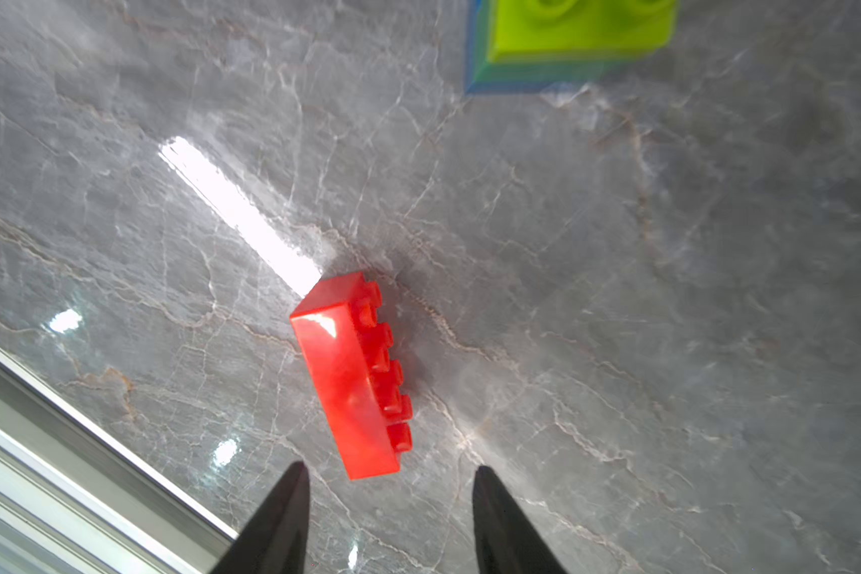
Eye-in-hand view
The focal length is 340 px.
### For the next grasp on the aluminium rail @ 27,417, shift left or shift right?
Left

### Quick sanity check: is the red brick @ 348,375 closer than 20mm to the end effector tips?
No

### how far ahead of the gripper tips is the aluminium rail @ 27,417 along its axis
6.1cm

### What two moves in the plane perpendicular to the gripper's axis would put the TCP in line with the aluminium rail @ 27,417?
Left 18.1cm, then down 4.0cm

